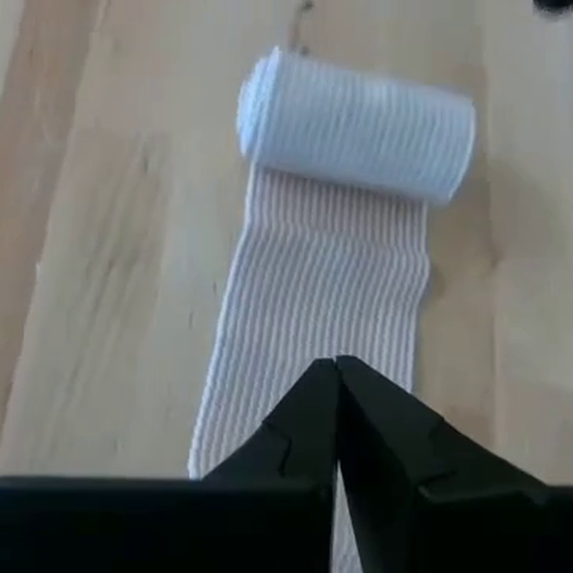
* **physical length of the roll at pixel column 371, row 132 (cm):** 8.8
* **the roll at pixel column 371, row 132 observed depth (cm):** 18.4
* **required jaw opening for the roll at pixel column 371, row 132 (cm):** 4.1
